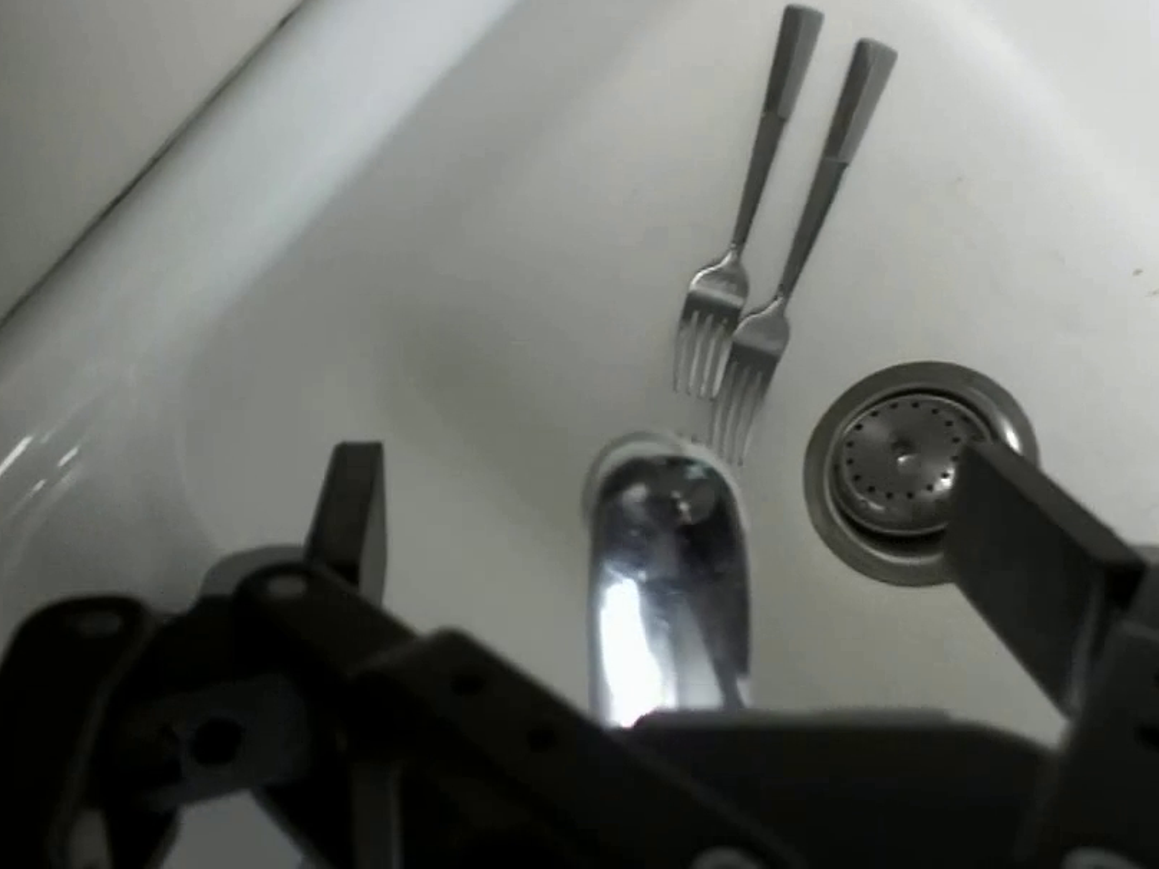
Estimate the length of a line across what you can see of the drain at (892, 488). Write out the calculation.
True size ≈ 11.2 cm
Opposite edges: (841, 559), (976, 373)
Apparent size = √((976 - 841)² + (559 - 373)²) = 230 px
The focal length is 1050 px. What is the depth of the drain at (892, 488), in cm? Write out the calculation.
Distance from the camera = focal length · true size / apparent size = 1050 · 11.2 / 230 = 51.1 cm
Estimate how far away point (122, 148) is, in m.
0.33
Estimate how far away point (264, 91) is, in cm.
31.6
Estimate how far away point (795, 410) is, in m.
0.52
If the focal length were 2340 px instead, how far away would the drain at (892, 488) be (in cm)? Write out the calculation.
Distance from the camera = focal length · true size / apparent size = 2340 · 11.2 / 230 = 113.9 cm
